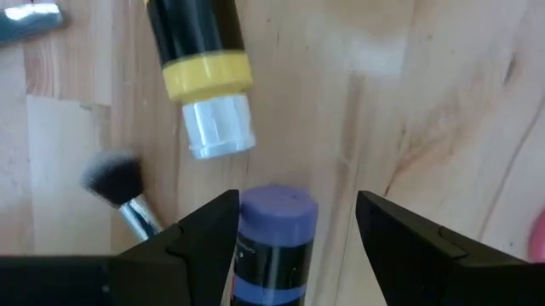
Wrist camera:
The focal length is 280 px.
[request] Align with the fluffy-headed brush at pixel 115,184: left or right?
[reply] Left
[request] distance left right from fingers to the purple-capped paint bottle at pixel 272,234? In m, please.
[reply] Left by 0.010 m
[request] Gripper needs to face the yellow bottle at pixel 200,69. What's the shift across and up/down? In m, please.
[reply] Left by 0.035 m and up by 0.050 m
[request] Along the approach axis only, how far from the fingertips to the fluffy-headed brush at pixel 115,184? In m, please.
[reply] About 0.023 m
